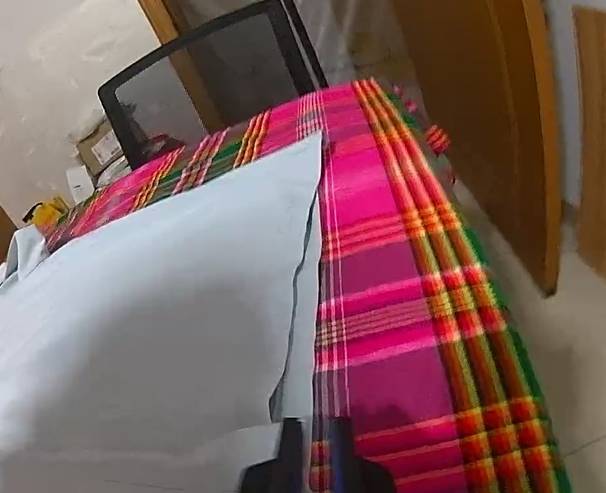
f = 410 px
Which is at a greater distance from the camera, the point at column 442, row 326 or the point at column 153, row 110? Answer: point at column 153, row 110
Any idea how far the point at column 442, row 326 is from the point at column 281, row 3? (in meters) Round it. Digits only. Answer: 0.74
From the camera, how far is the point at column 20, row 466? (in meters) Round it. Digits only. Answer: 0.18
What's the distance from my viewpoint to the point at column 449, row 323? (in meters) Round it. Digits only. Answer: 0.16
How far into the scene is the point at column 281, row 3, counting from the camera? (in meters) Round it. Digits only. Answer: 0.70
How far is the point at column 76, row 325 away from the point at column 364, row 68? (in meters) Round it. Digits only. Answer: 1.62
